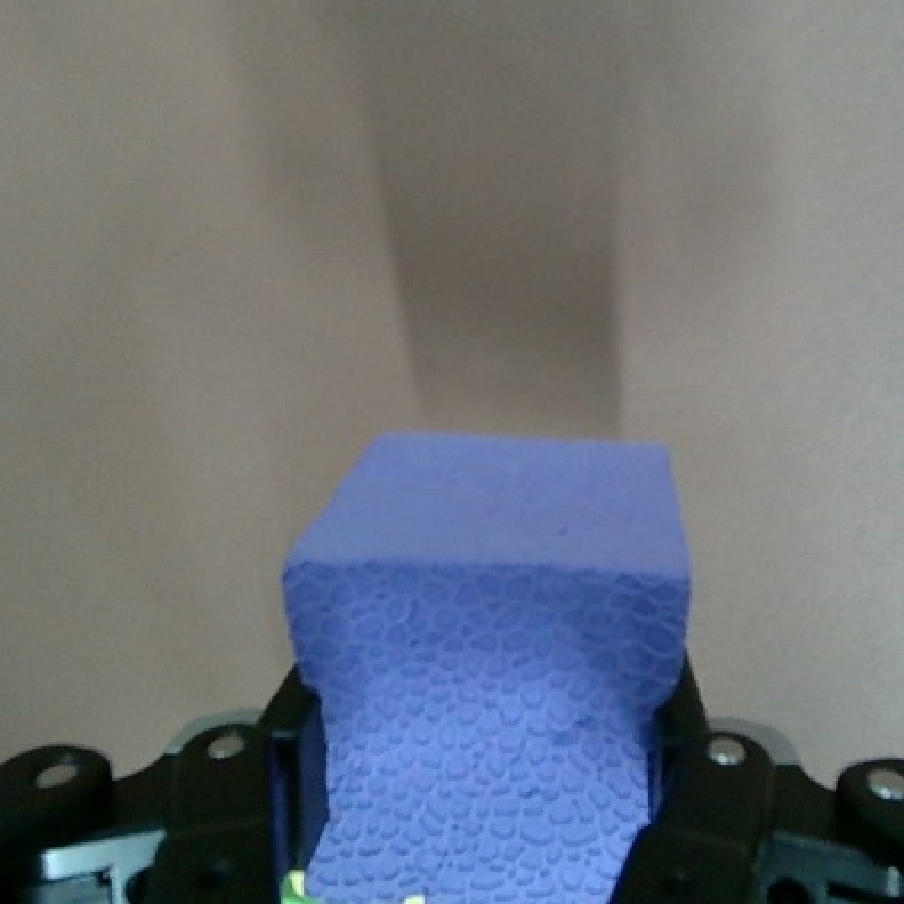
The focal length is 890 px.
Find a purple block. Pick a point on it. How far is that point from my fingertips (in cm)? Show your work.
Where the fingertips would meet: pixel (499, 700), depth ≈ 16.4 cm
Purple block: pixel (489, 590), depth ≈ 12.6 cm
Ahead = object depth - fingertip depth = 12.6 - 16.4 = -3.8 cm
Right of the fingertips ≈ 0.1 cm
Down from the fingertips ≈ -3.0 cm
Straight-line distance = sqrt(ahead^2 + right^2 + down^2) = sqrt((-3.8)^2 + 0.1^2 + (-3.0)^2) = 4.8 cm
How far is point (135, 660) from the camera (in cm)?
33.5
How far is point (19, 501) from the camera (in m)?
0.329
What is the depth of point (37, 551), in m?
0.333
